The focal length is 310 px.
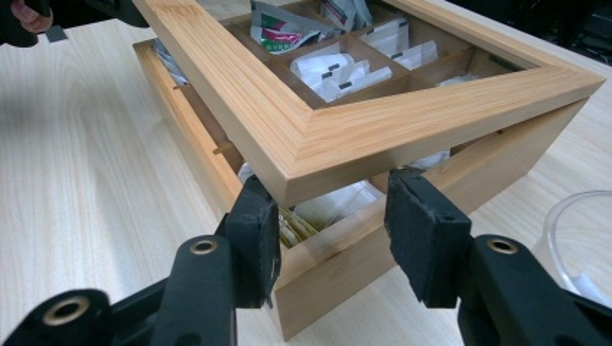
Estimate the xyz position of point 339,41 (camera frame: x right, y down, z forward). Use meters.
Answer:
(0.027, -0.105, 0.249)

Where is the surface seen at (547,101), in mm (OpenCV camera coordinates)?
(128, -37, 164)

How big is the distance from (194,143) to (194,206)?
7.7cm

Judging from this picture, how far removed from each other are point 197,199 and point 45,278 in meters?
0.10

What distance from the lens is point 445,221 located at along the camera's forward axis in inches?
2.67

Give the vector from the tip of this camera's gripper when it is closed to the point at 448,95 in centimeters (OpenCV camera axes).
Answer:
(5.3, -4.0, 2.3)

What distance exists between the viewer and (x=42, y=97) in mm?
321

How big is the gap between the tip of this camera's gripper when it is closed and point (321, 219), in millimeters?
57

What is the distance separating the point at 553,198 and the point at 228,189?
0.805ft

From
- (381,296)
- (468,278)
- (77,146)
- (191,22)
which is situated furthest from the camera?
(77,146)

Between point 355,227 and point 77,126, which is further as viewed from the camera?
point 77,126

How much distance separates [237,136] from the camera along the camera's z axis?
0.309 ft

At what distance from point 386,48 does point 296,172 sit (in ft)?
0.75

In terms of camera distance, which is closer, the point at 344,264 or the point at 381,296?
the point at 344,264

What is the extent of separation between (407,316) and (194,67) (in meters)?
0.17

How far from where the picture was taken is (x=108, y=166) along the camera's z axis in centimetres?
25.7

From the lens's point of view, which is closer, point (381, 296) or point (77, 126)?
point (381, 296)

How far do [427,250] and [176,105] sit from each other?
0.17m

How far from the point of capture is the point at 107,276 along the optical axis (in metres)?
0.20

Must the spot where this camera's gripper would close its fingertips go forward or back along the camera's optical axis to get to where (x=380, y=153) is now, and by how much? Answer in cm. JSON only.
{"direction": "back", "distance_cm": 2.2}

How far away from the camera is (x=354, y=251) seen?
0.14m

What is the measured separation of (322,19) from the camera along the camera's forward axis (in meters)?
0.29

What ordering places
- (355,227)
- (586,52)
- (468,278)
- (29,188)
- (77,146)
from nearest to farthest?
(468,278), (355,227), (29,188), (77,146), (586,52)

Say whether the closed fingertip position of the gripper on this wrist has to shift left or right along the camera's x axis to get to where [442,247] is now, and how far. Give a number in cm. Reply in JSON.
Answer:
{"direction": "right", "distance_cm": 2.2}

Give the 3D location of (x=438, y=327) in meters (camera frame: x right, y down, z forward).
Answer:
(0.075, 0.088, 0.176)

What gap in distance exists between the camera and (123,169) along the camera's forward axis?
0.25 m

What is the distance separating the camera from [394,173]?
0.305 feet
